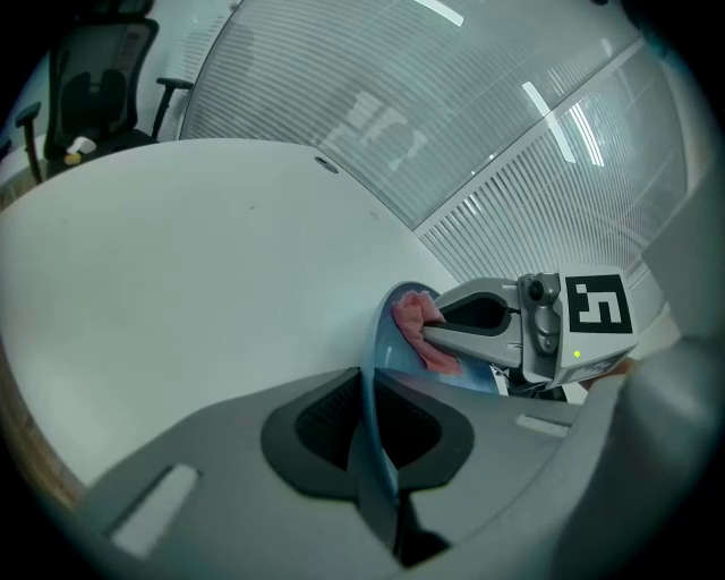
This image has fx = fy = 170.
the spot at (x=267, y=315)-the spot at (x=303, y=165) closer to camera	The spot at (x=267, y=315).
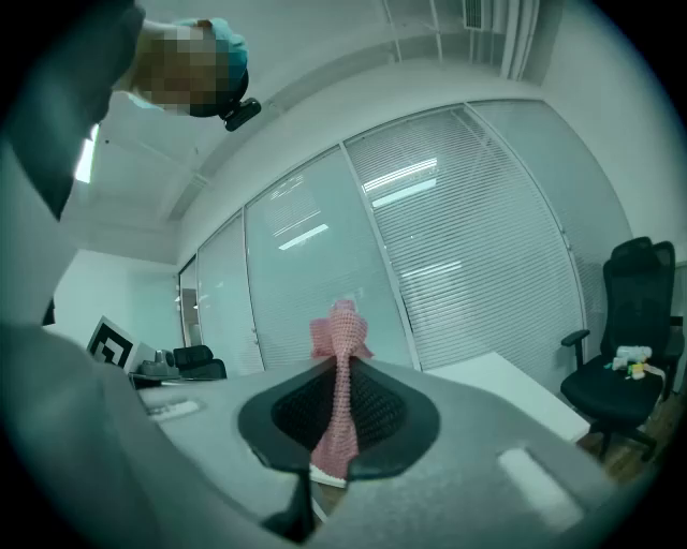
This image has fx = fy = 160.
the spot at (x=370, y=301)-the spot at (x=265, y=344) closer to camera	The spot at (x=370, y=301).
